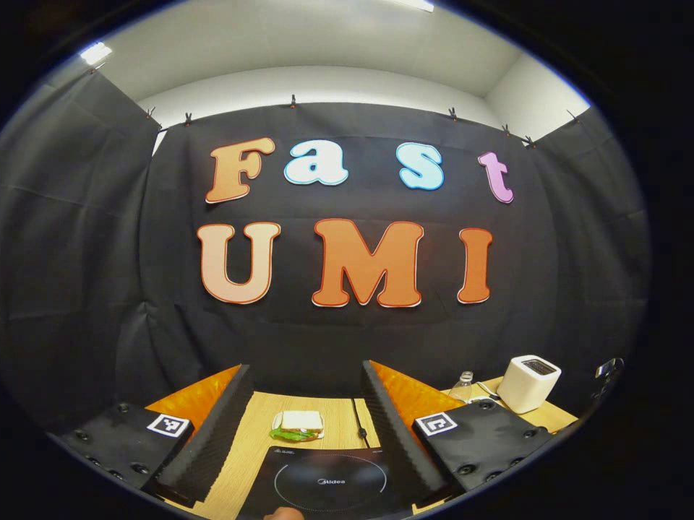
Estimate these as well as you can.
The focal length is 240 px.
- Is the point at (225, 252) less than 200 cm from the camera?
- yep
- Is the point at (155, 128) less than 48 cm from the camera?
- nope
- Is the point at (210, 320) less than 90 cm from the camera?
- yep
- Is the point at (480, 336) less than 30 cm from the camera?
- nope
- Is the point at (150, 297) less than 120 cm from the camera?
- yep
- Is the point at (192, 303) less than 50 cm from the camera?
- nope
